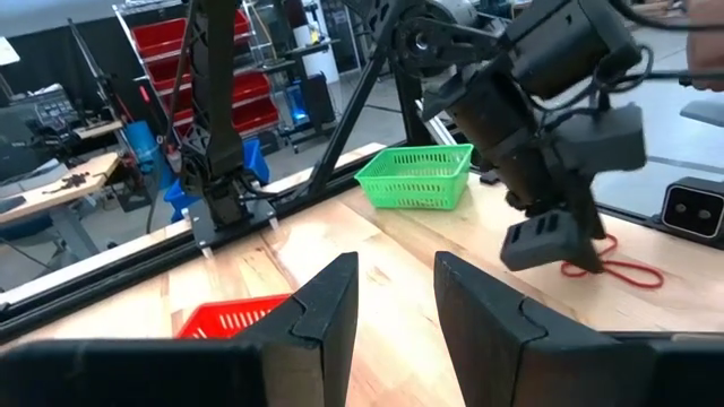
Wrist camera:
Q1. Gripper-frame vertical error to the red basket @ [220, 320]?
(A) down by 0.158 m
(B) up by 0.158 m
A1. (A) down by 0.158 m

Q2. Please report the distance between the fingertips and the green basket @ [413, 179].
(A) 0.128 m
(B) 0.393 m
(C) 0.687 m
(D) 0.224 m
A2. (B) 0.393 m

Q3. The gripper must shift which way to line up with the red basket @ [220, 320], left or right?
(A) right
(B) left
A3. (B) left

